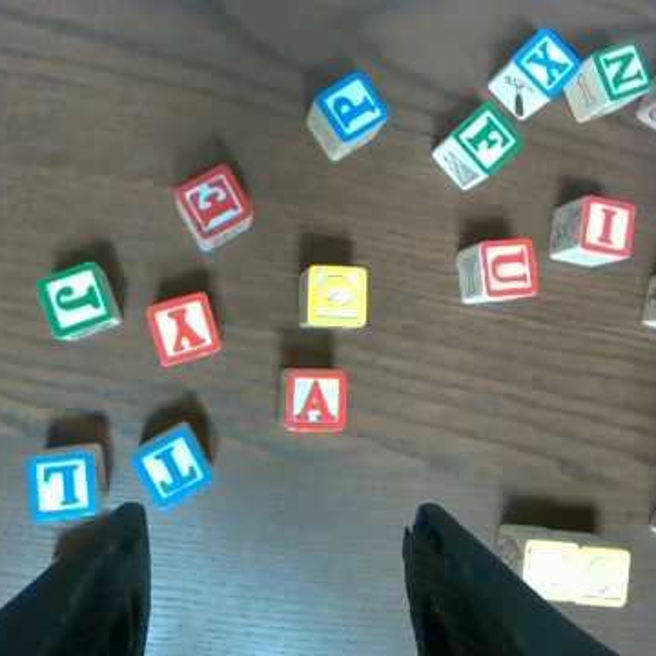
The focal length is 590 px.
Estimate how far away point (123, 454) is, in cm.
31.4
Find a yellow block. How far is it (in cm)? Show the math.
Location: (336, 283)
Endpoints: (305, 297), (367, 297)
Span in pixels = 367 - 305 = 62 px
Actual span ≈ 3.2 cm
Depth = focal length × actual span / span in pixels = 590 × 3.2 / 62 = 30.5 cm
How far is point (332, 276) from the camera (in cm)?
30.1
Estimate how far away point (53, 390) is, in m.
0.312
